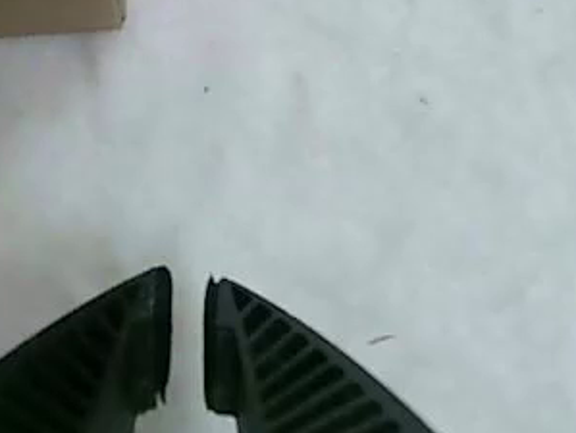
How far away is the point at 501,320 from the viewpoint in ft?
0.648

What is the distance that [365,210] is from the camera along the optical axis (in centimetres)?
19.7

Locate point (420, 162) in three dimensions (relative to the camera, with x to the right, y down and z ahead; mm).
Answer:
(30, -12, 199)

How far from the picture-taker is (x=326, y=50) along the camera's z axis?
19.9 centimetres

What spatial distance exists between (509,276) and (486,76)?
4.6 centimetres

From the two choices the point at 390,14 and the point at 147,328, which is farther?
the point at 390,14

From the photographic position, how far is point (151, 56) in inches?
7.62

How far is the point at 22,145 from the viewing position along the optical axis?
0.186 m

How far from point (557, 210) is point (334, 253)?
0.052 meters

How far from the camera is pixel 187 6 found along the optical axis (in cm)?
19.6

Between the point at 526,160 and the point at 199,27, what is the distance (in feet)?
0.264

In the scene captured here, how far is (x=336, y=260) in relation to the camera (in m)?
0.195

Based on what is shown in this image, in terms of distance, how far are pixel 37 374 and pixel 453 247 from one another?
113 mm

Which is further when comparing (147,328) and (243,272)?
(243,272)

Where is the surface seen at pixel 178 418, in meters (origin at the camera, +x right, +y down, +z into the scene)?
(-0.023, 0.043, 0.186)

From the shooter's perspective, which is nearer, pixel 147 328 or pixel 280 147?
pixel 147 328

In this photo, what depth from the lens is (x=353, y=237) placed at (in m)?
0.196

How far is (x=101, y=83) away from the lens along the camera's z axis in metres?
0.192

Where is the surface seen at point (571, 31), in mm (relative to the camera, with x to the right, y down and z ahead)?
(66, -43, 206)

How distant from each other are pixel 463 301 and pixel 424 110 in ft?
0.142

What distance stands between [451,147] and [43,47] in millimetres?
95
